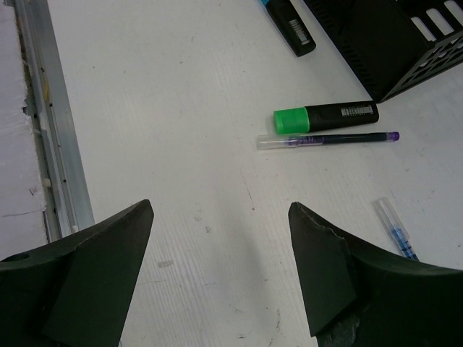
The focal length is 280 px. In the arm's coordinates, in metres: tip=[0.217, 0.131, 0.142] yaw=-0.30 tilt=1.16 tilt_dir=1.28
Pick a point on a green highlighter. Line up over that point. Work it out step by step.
Green highlighter: pixel (325, 118)
Going straight down, the gripper lands at: (227, 230)
Error right in the image ≈ 0.097 m
Error up in the image ≈ 0.110 m
Image right, in the arm's axes = (cos(yaw), sin(yaw)) = (cos(-0.30), sin(-0.30)) = (0.955, -0.296)
Image up, in the arm's axes = (-sin(yaw), cos(yaw)) = (0.296, 0.955)
Move = error right × image right + error up × image up = 0.097 × (0.955, -0.296) + 0.110 × (0.296, 0.955) = (0.125, 0.076) m
Goal = tip + move = (0.217, 0.131) + (0.125, 0.076) = (0.342, 0.207) m
Distance to move = √(0.125² + 0.076²) = 0.146 m
Lined up before moving (within 0.02 m)? 0.146 ≥ 0.02, so no
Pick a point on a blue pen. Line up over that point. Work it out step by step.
Blue pen: pixel (396, 230)
Going straight down, the gripper lands at: (227, 230)
Error right in the image ≈ 0.158 m
Error up in the image ≈ 0.001 m
Image right, in the arm's axes = (cos(yaw), sin(yaw)) = (cos(-0.30), sin(-0.30)) = (0.955, -0.296)
Image up, in the arm's axes = (-sin(yaw), cos(yaw)) = (0.296, 0.955)
Move = error right × image right + error up × image up = 0.158 × (0.955, -0.296) + 0.001 × (0.296, 0.955) = (0.151, -0.046) m
Goal = tip + move = (0.217, 0.131) + (0.151, -0.046) = (0.368, 0.085) m
Distance to move = √(0.151² + (-0.046)²) = 0.158 m
Lined up before moving (within 0.02 m)? 0.158 ≥ 0.02, so no
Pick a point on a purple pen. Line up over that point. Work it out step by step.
Purple pen: pixel (329, 139)
Going straight down, the gripper lands at: (227, 230)
Error right in the image ≈ 0.101 m
Error up in the image ≈ 0.090 m
Image right, in the arm's axes = (cos(yaw), sin(yaw)) = (cos(-0.30), sin(-0.30)) = (0.955, -0.296)
Image up, in the arm's axes = (-sin(yaw), cos(yaw)) = (0.296, 0.955)
Move = error right × image right + error up × image up = 0.101 × (0.955, -0.296) + 0.090 × (0.296, 0.955) = (0.123, 0.056) m
Goal = tip + move = (0.217, 0.131) + (0.123, 0.056) = (0.340, 0.187) m
Distance to move = √(0.123² + 0.056²) = 0.135 m
Lined up before moving (within 0.02 m)? 0.135 ≥ 0.02, so no
